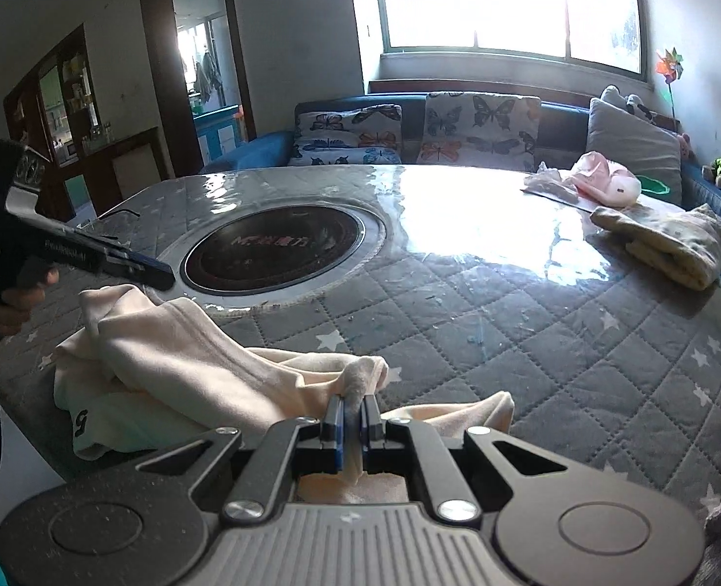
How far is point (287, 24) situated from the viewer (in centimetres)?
176.5

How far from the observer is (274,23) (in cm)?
177.2

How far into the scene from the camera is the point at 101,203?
2.719 meters

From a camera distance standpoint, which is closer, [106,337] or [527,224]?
[106,337]

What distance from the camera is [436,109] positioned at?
1.709m

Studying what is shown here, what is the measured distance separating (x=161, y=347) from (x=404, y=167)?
0.591m

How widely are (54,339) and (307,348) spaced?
32.8 centimetres

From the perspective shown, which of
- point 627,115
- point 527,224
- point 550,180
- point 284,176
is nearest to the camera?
point 527,224

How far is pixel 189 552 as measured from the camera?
0.130 ft

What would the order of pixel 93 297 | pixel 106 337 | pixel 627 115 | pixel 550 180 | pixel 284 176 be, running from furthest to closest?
pixel 627 115 → pixel 284 176 → pixel 550 180 → pixel 93 297 → pixel 106 337

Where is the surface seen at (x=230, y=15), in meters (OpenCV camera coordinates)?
(-0.829, -1.856, 1.772)

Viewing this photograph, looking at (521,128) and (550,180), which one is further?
(521,128)

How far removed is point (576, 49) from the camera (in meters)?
1.881

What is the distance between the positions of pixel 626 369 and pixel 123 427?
35.2 cm

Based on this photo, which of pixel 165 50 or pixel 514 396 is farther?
pixel 165 50

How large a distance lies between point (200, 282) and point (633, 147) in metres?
2.003

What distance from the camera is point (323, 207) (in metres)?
0.533

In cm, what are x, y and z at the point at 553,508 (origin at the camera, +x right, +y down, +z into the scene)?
(3.5, 3.8, 5.0)

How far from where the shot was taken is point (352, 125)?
183.3 centimetres

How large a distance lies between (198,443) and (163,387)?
11.0 cm

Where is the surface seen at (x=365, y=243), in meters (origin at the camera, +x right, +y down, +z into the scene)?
(0.006, -0.057, 0.417)

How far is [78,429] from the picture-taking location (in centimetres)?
17.9

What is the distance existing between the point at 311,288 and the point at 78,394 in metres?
0.239
